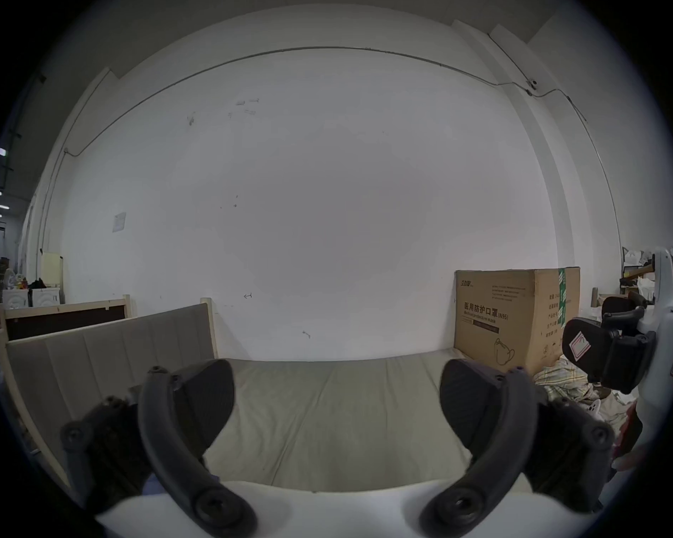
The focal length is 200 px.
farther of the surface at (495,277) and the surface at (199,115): The surface at (199,115).
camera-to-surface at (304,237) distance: 110.4 centimetres.
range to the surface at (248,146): 110.8 centimetres.
